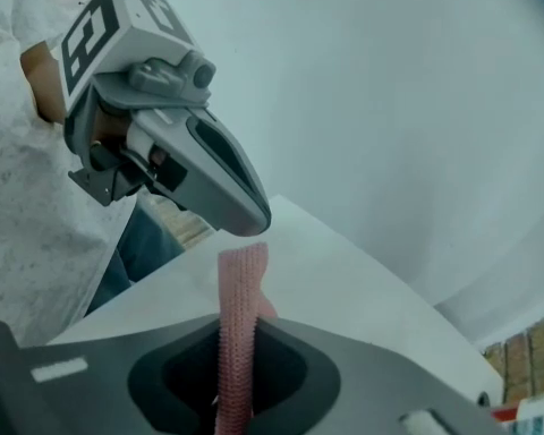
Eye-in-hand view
The point at (280, 299) is farther from the camera than the point at (246, 182) by 0.05 m.
The distance separating the point at (195, 84) and the point at (280, 299) is roughly 0.21 m.
The distance from the camera to the point at (107, 119) is 0.07 m.
